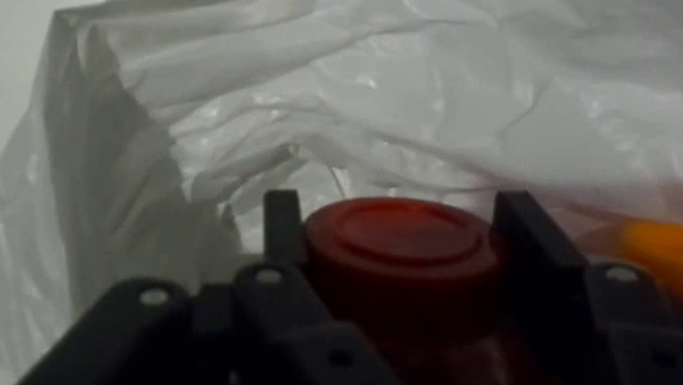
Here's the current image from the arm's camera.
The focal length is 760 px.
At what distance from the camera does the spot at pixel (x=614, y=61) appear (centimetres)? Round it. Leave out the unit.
21

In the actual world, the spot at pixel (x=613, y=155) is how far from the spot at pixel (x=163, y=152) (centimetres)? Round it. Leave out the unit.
12

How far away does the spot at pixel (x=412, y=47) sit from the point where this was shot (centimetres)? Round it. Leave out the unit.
22

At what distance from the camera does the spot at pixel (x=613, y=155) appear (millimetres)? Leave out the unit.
207

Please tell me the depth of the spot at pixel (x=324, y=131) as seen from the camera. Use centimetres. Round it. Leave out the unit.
22

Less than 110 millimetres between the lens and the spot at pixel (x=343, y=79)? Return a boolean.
False

